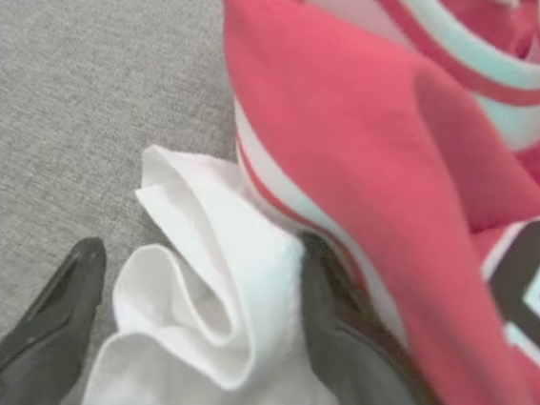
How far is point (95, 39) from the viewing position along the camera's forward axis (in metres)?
0.160

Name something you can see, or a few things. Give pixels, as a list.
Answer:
- garment (438, 147)

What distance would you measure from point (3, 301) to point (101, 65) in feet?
0.280

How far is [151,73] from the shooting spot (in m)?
0.150

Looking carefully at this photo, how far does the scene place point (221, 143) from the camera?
0.436 feet

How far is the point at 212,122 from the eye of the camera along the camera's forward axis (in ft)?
0.454

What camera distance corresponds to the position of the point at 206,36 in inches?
6.45

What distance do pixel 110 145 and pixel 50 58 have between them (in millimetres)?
49

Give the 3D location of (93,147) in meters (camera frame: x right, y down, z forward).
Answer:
(-0.051, -0.016, 0.131)

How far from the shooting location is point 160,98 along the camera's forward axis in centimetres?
14.4

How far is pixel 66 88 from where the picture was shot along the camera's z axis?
145mm

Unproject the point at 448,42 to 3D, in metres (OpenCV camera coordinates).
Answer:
(0.032, -0.029, 0.092)

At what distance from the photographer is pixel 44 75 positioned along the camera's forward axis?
0.484 ft
